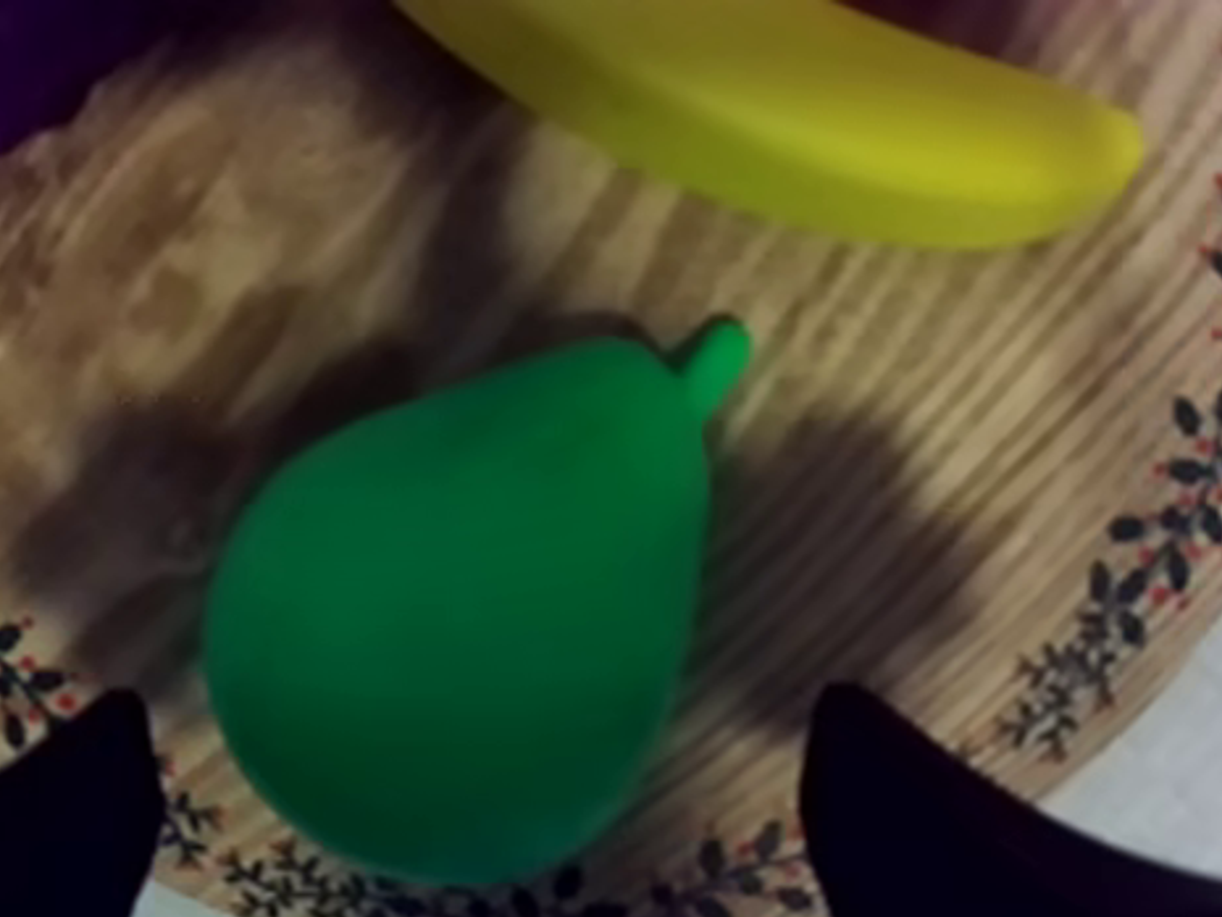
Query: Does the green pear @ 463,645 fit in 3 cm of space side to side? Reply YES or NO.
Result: NO
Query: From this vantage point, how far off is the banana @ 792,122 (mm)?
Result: It's about 113 mm away.
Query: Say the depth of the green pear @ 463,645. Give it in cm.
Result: About 11.7 cm.
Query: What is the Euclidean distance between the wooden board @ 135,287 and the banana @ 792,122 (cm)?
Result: Roughly 10.5 cm.
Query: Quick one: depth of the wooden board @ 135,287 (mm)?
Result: Around 155 mm.
